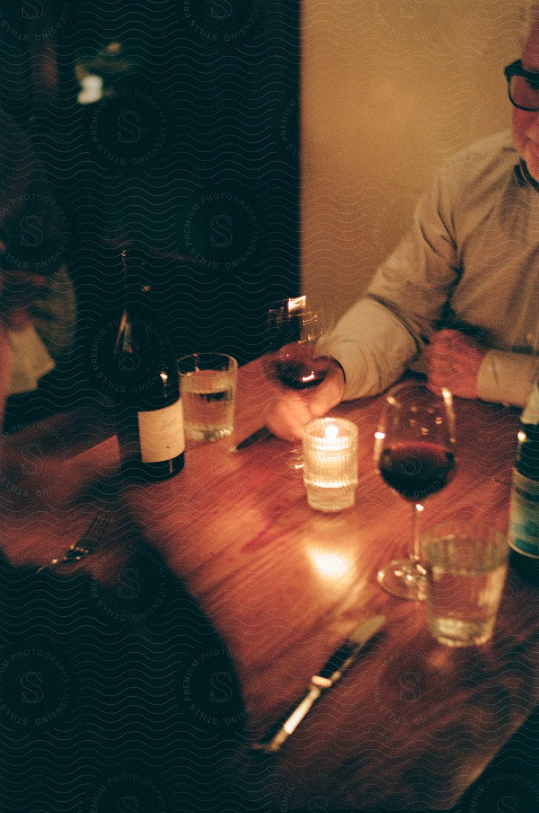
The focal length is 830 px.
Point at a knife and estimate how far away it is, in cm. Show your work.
Location: (320, 684)
Endpoints: (263, 750), (381, 615)
Span in pixels = √((381 - 263)² + (750 - 615)²) = 179 px
Physical span ≈ 15.2 cm
Distance from the camera = focal length · physical span / span in pixels = 830 · 15.2 / 179 = 70.5 cm
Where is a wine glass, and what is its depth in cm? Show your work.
Location: (414, 467)
Endpoints: (405, 597), (419, 385)
Span in pixels = √((419 - 405)² + (597 - 385)²) = 212 px
Physical span ≈ 20.8 cm
Distance from the camera = focal length · physical span / span in pixels = 830 · 20.8 / 212 = 81.4 cm
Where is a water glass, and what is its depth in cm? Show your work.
Location: (464, 581)
Endpoints: (459, 646), (466, 522)
Span in pixels = √((466 - 459)² + (646 - 522)²) = 124 px
Physical span ≈ 10.9 cm
Distance from the camera = focal length · physical span / span in pixels = 830 · 10.9 / 124 = 73.0 cm
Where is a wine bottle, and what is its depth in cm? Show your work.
Location: (145, 383)
Endpoints: (134, 248), (152, 480)
Span in pixels = √((152 - 134)² + (480 - 248)²) = 233 px
Physical span ≈ 28.7 cm
Distance from the camera = focal length · physical span / span in pixels = 830 · 28.7 / 233 = 102.2 cm
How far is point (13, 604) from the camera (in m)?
0.811
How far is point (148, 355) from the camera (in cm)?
105.4
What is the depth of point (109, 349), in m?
1.069
